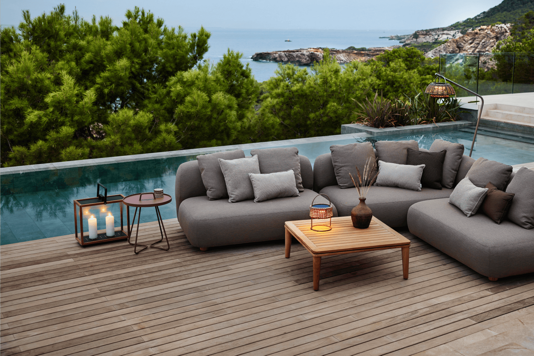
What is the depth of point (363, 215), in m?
3.758
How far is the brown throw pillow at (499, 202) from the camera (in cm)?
376.4
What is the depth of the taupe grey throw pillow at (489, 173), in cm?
410.2
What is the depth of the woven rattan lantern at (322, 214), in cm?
376.0
